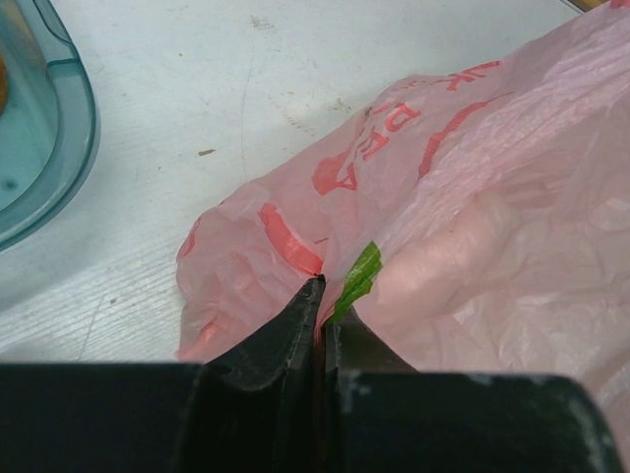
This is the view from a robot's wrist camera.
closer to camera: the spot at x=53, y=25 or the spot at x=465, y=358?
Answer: the spot at x=53, y=25
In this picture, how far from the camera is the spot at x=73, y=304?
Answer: ~0.277 meters
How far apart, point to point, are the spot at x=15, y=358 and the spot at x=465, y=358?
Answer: ~0.294 meters
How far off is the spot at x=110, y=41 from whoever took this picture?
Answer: ~0.323 meters
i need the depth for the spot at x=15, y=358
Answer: ~0.261 meters
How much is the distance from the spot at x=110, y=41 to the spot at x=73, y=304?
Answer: ~0.193 meters
